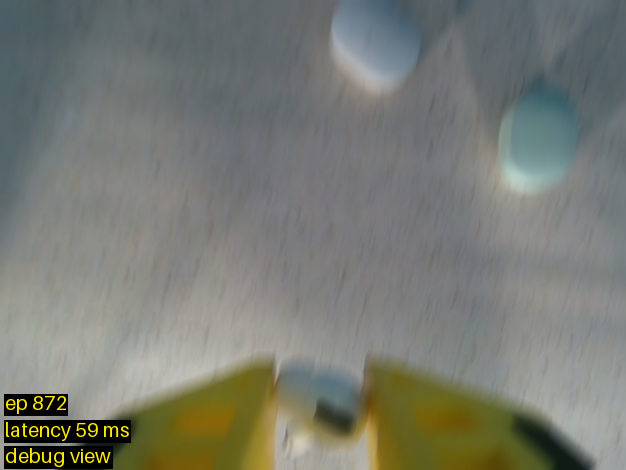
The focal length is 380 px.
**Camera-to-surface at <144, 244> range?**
The surface at <144, 244> has a depth from the camera of 272 millimetres.

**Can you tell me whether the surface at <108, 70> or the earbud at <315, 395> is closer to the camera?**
For the surface at <108, 70> versus the earbud at <315, 395>, closer to the camera is the earbud at <315, 395>.

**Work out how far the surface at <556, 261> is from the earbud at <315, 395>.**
The surface at <556, 261> and the earbud at <315, 395> sit about 241 millimetres from each other.

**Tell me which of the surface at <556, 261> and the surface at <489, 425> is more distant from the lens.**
Between the surface at <556, 261> and the surface at <489, 425>, the greater distance from the camera belongs to the surface at <556, 261>.

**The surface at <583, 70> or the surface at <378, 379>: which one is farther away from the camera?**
When the surface at <583, 70> and the surface at <378, 379> are compared by camera distance, the farther is the surface at <583, 70>.

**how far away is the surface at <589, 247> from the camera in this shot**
Along the camera's viewing axis, the surface at <589, 247> is 259 millimetres out.

